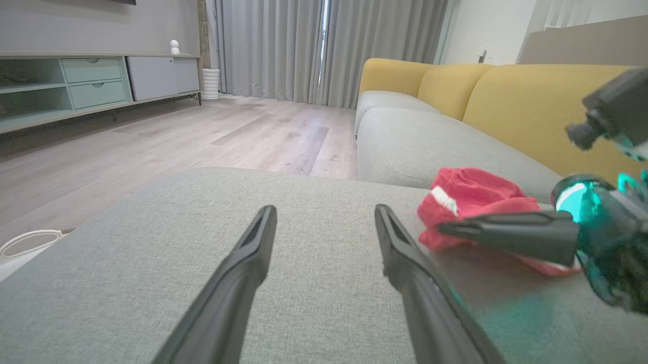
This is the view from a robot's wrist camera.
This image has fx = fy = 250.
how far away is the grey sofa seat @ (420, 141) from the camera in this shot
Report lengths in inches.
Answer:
Somewhere near 31 in.
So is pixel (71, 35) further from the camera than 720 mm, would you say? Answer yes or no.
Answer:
Yes.
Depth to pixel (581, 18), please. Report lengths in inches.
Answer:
50 in, roughly.
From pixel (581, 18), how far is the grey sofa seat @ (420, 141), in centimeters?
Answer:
About 148 cm, straight-line.
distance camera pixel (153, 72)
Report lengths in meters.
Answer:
About 1.93 m from the camera.
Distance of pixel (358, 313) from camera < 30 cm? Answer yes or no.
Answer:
Yes.
